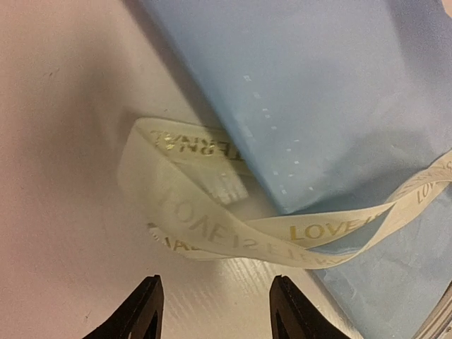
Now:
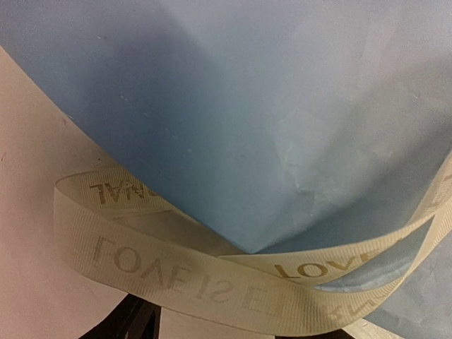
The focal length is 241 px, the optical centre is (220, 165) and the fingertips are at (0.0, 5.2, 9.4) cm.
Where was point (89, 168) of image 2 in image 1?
[153, 114]
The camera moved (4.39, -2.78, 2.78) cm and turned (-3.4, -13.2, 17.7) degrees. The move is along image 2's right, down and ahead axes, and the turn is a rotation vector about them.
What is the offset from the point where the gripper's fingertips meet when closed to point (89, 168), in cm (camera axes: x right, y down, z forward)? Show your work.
In image 1: (153, 114)
Lens distortion: too large to triangulate
Depth by eye ≈ 10.1 cm
Right of the camera ≈ -6.1 cm
Down from the camera ≈ 0.2 cm
Offset = (right, down, depth) - fingertips = (-6.1, 0.2, 10.1) - (0.0, 5.2, 9.4) = (-6.1, -5.0, 0.7) cm
Would the fingertips close on that exact spot? no
